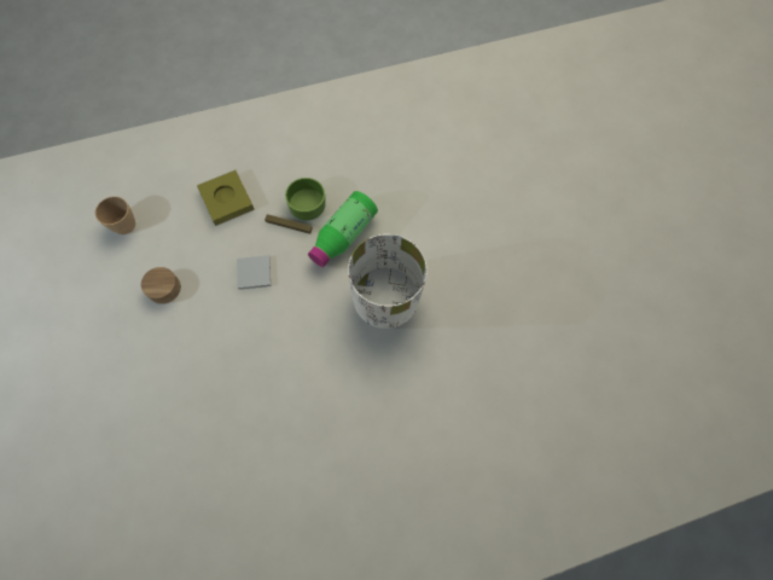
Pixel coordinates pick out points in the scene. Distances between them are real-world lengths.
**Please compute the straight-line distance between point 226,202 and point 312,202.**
12.9 cm

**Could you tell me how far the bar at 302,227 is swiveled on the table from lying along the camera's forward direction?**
78°

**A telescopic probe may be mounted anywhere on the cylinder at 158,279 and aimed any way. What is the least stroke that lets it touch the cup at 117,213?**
8.0 cm

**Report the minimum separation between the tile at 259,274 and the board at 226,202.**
6.8 cm

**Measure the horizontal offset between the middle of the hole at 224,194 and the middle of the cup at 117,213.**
15.4 cm

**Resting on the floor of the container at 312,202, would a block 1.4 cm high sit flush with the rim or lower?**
Yes

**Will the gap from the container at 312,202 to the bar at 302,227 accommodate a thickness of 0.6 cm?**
Yes

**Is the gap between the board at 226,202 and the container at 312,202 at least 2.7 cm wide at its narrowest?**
Yes

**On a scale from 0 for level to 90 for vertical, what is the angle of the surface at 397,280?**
0°

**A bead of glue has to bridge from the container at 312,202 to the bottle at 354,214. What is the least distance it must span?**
2.5 cm

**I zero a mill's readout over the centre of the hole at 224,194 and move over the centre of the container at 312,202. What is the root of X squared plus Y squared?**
12.4 cm

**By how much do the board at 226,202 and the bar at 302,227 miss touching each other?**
2.4 cm

